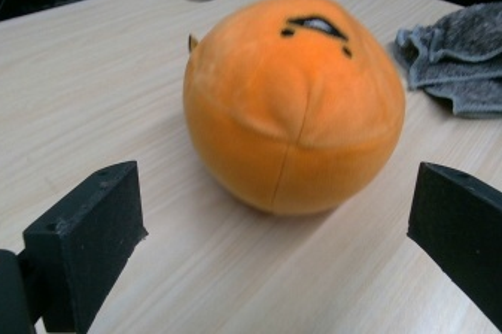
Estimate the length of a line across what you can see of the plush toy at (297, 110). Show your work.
Actual size: about 10.2 cm
Edges: (236, 10), (349, 196)
Size in the image = sqrt((349 - 236)^2 + (196 - 10)^2) = 218 px
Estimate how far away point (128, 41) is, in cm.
34.8
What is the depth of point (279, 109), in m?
0.13
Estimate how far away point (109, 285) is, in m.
0.08
